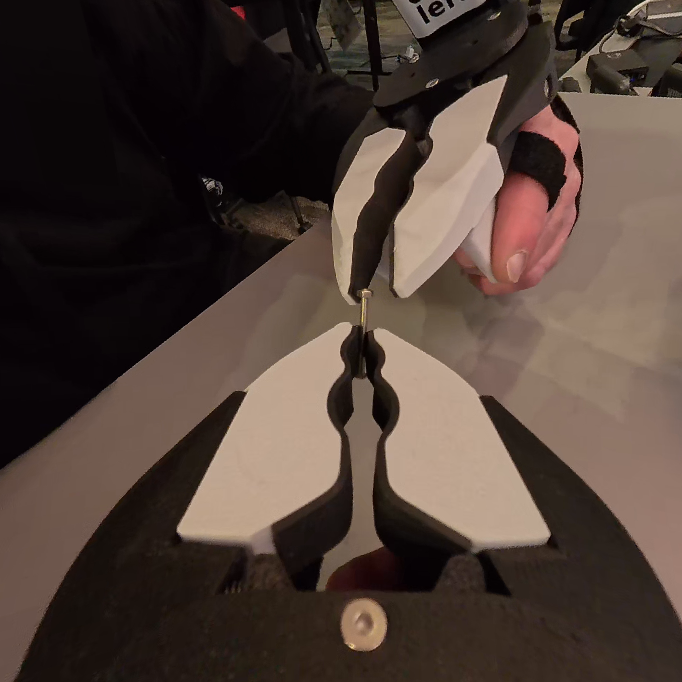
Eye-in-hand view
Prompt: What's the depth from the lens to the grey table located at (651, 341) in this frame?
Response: 21.5 centimeters.

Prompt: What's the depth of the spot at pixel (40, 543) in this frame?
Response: 21.4 centimeters.

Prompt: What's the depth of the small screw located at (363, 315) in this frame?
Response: 13.7 centimeters.

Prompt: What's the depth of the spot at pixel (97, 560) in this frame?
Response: 6.2 centimeters.

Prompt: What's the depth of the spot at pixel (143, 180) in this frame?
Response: 28.9 centimeters.

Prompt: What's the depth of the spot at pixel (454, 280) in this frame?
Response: 28.3 centimeters.

